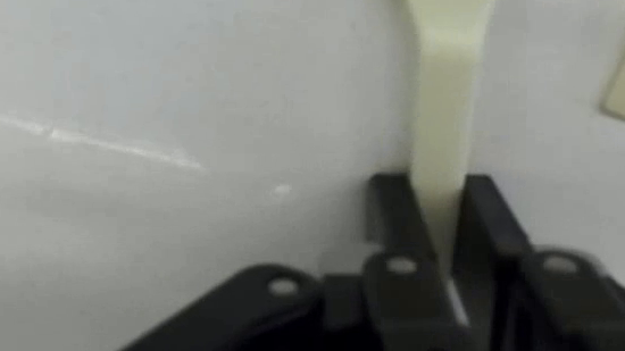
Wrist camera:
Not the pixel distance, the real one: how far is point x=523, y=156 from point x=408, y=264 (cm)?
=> 5.3 centimeters.
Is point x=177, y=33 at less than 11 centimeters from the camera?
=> No.
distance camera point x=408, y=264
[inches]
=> 5.1 inches.
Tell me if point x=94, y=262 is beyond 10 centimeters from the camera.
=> Yes.
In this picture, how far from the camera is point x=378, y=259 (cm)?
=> 13.1 centimeters.
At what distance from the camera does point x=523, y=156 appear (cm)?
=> 17.1 centimeters.
